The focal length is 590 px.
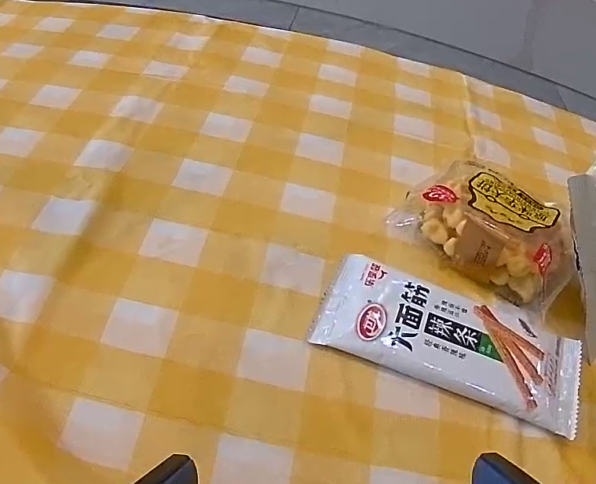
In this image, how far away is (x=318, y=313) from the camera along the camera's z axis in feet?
0.926

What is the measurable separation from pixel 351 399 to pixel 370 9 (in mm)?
1523

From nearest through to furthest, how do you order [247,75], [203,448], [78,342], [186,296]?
[203,448], [78,342], [186,296], [247,75]

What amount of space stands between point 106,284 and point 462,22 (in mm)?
1536

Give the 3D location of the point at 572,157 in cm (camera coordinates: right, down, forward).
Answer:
(22.9, -7.7, 45.7)

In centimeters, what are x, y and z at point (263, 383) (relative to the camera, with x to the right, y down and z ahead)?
(-1.5, 6.1, 25.0)

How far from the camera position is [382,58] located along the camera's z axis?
0.505 meters

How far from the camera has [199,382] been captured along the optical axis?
0.245m

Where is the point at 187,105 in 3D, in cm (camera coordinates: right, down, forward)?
(-7.6, -9.5, 39.4)

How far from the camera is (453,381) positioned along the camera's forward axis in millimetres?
259

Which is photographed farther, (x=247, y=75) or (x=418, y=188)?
(x=247, y=75)

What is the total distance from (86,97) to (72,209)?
4.66 inches

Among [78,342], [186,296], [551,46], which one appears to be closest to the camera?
[78,342]

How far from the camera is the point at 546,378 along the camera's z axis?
0.267 metres

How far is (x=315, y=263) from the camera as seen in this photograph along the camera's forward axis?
1.008ft

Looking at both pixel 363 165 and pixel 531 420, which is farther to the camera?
pixel 363 165

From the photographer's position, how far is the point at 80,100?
1.246 feet

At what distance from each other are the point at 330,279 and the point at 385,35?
4.635 ft

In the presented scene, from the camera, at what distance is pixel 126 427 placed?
22.3cm

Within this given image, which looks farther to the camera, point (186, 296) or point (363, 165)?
point (363, 165)

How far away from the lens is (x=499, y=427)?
10.02 inches

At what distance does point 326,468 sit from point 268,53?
0.352 metres

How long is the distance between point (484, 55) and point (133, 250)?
61.28 inches
